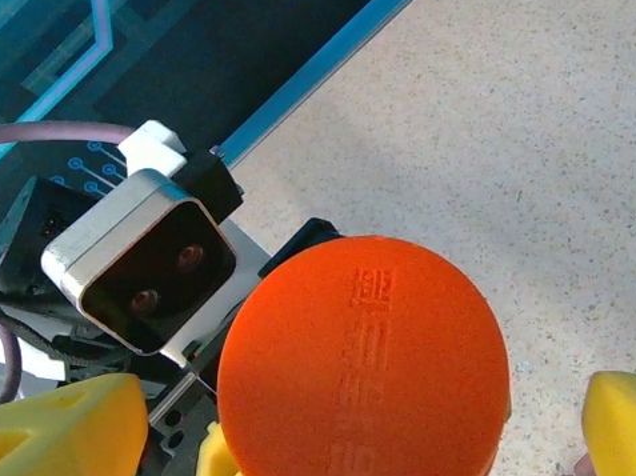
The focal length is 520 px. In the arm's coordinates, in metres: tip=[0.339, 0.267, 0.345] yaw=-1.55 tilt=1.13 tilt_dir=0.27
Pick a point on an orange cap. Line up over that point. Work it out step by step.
Orange cap: pixel (363, 390)
Spot straight below the gripper: (363, 399)
Gap right in the picture ≈ 0.007 m
Gap up in the picture ≈ -0.003 m
Picture right, in the arm's axes = (cos(yaw), sin(yaw)) = (cos(-1.55), sin(-1.55)) = (0.021, -1.000)
Picture up, in the arm's axes = (-sin(yaw), cos(yaw)) = (1.000, 0.021)
Move = gap right × picture right + gap up × picture up = 0.007 × (0.021, -1.000) + (-0.003) × (1.000, 0.021) = (-0.003, -0.007) m
Goal = tip + move = (0.339, 0.267) + (-0.003, -0.007) = (0.336, 0.260) m
Distance to move = √((-0.003)² + (-0.007)²) = 0.008 m
Lined up to begin with (within 0.02 m)? 0.008 < 0.02, so yes
